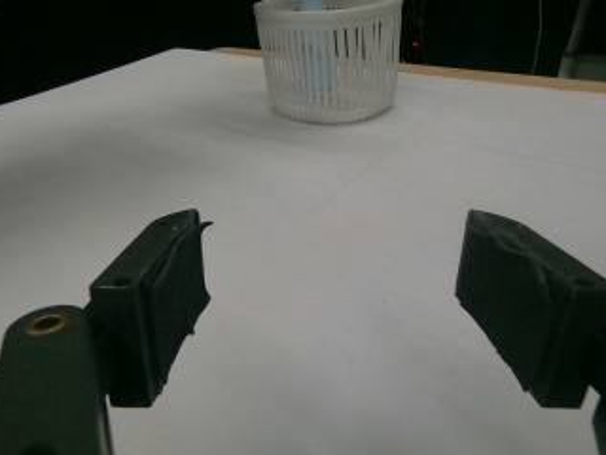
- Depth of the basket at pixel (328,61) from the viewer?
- 32.8 cm
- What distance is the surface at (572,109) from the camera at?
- 34.5 cm
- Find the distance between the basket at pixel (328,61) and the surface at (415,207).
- 14.9 cm
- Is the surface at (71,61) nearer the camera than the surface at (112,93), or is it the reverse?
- the surface at (112,93)
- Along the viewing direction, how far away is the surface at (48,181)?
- 33.4 cm
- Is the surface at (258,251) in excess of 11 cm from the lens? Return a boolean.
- true
